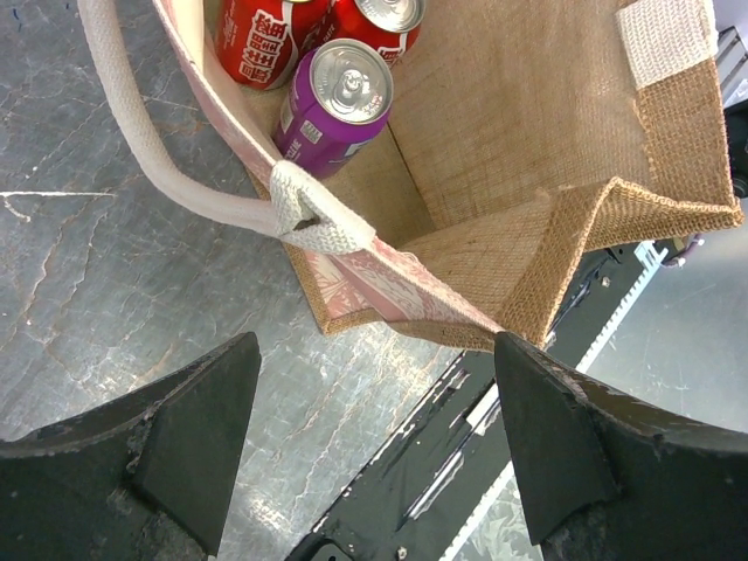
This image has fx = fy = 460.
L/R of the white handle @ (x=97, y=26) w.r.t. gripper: left
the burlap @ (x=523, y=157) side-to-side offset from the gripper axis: 9.5 cm right
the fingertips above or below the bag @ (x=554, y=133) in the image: below
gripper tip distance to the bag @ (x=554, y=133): 18.4 cm
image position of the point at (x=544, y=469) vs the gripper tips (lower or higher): lower
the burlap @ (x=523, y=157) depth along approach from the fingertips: 16.6 cm
